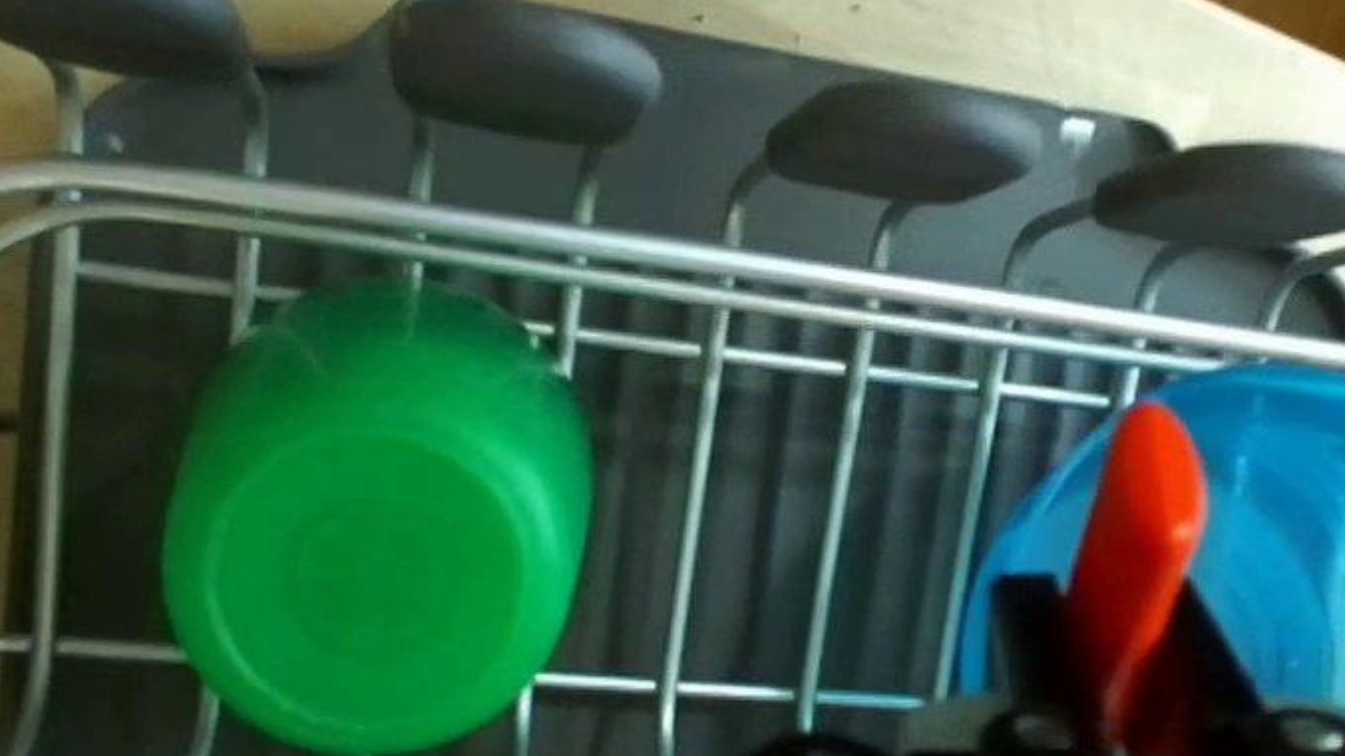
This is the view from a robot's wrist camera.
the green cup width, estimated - 59 mm
